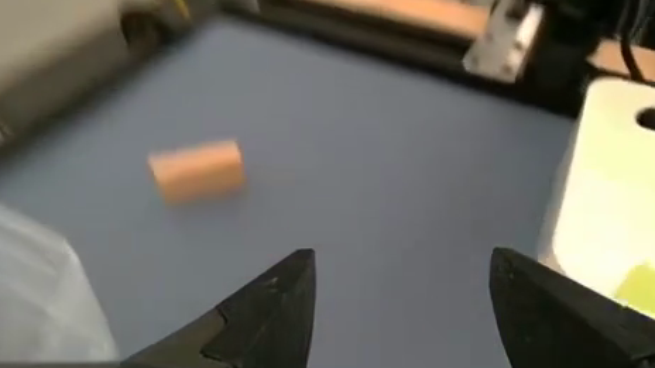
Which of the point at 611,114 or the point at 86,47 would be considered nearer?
the point at 611,114

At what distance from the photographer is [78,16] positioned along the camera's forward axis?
226.8cm

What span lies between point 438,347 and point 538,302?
0.191 m

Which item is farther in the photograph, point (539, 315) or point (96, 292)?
point (96, 292)

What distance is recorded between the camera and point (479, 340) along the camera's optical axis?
25.7 cm

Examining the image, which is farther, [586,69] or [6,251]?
[586,69]

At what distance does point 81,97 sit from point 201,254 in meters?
0.208

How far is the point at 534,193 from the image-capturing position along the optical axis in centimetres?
33.6

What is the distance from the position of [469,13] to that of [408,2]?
2.81 inches

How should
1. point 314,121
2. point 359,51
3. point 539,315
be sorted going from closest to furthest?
point 539,315 → point 314,121 → point 359,51

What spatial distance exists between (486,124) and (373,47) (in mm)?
143

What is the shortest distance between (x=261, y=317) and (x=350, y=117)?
0.340 metres

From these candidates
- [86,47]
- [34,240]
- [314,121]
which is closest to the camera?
[34,240]

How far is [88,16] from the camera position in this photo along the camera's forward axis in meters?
2.268

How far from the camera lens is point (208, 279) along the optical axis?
0.291 m

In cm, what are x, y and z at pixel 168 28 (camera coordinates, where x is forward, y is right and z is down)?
(47.5, -15.8, -15.6)

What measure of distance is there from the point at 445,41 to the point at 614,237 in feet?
0.841

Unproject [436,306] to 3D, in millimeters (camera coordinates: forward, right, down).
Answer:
(273, 67, 75)

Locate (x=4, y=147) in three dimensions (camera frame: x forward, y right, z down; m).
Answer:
(0.367, -0.246, -0.028)

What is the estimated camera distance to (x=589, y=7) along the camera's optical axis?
13.59 inches

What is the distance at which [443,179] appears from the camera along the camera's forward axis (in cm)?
34.8

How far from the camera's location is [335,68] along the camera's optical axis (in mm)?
455

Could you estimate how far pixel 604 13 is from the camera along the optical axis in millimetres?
353
